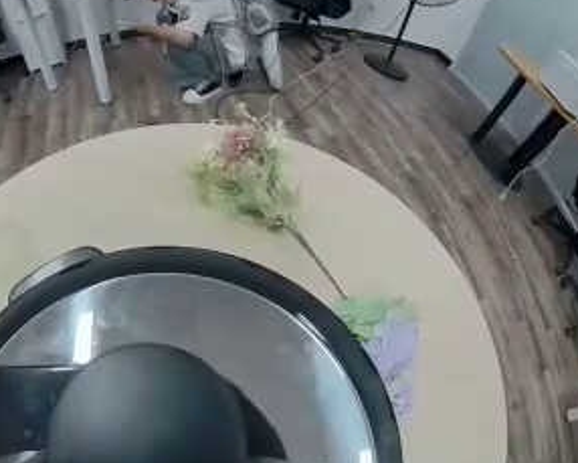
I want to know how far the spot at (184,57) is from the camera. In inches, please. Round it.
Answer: 64 inches
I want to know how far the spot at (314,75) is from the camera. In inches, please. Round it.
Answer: 97 inches
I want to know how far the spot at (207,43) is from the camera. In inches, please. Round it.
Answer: 64 inches
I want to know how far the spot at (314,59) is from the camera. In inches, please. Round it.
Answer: 104 inches
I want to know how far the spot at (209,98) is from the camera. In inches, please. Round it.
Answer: 75 inches
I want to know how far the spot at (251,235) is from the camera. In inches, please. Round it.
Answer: 18 inches
